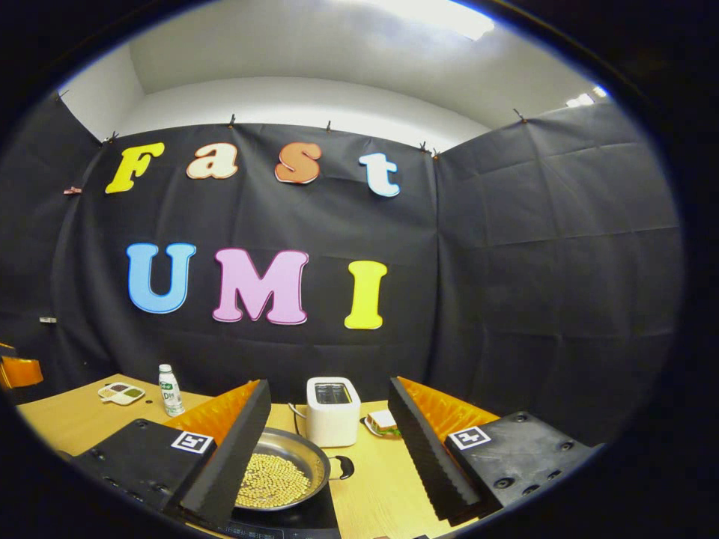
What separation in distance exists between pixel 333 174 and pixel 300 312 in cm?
75.5

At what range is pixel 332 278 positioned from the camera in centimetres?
99.6

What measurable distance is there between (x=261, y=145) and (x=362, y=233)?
0.726 metres

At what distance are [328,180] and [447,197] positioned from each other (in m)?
0.651

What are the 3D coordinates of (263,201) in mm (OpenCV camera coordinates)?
(-406, -338, 936)

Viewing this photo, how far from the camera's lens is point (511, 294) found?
81.1 centimetres

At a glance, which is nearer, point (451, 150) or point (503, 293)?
point (503, 293)

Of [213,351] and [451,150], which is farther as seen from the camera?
[451,150]

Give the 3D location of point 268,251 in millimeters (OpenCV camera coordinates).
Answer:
(-366, -83, 918)

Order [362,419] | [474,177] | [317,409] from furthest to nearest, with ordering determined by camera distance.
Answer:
[474,177] → [362,419] → [317,409]

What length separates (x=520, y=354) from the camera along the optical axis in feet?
2.321

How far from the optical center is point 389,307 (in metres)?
1.067

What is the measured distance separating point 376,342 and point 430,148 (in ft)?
4.508

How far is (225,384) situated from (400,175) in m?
1.441

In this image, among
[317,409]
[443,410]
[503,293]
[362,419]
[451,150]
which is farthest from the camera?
[451,150]

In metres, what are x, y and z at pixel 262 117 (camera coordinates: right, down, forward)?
(-0.490, -0.968, 0.982)

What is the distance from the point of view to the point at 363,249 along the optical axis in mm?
1075

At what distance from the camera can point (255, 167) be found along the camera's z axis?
0.947m

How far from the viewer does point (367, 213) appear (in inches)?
44.45

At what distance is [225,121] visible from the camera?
0.893 meters

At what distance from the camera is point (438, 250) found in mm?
1243

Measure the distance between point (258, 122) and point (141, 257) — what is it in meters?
0.972

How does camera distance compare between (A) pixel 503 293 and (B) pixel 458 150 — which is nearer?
(A) pixel 503 293
